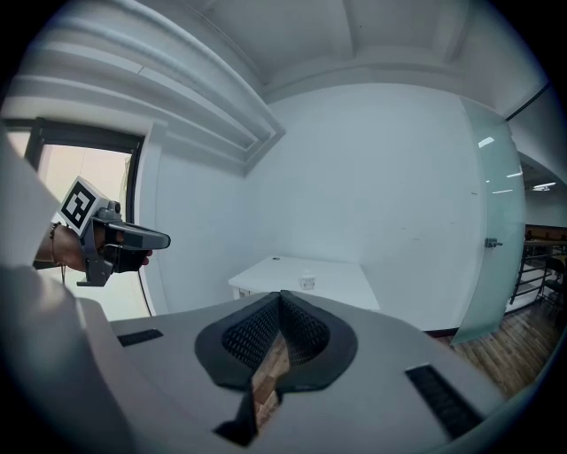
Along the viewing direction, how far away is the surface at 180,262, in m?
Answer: 0.873 m
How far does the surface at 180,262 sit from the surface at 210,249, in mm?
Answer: 296 mm
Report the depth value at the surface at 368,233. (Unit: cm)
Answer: 95.0 cm
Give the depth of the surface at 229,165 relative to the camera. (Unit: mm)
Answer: 1295 mm
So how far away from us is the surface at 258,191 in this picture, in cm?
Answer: 139.9 cm
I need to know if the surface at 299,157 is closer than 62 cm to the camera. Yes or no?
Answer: No
